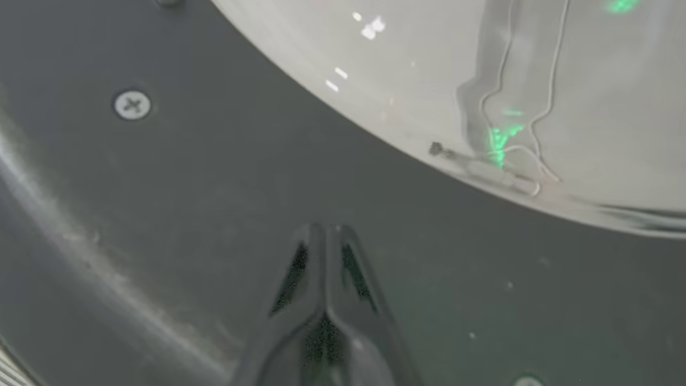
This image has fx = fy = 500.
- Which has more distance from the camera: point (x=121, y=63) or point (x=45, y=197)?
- Point (x=121, y=63).
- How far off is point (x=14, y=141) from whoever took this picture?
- About 145 mm from the camera.
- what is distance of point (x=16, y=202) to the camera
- About 140 mm.
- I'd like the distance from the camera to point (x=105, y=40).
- That's 165 mm.
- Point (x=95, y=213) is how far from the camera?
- 138 mm.
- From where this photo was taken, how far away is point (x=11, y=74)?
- It's 153 mm away.
